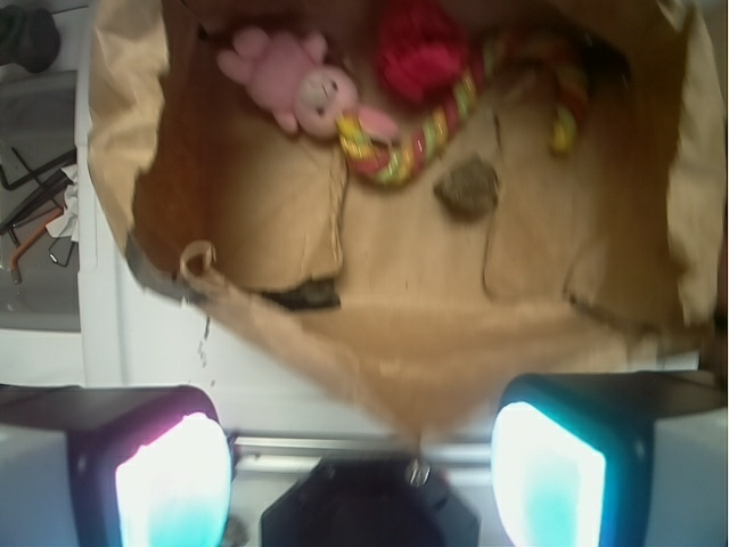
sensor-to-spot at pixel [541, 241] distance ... 24.5 cm
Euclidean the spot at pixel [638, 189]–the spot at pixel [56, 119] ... 38.6 cm
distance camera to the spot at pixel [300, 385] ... 23.3 cm
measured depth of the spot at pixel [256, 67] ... 20.8 cm
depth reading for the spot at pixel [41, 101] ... 24.2 cm
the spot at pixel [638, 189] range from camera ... 22.0 cm
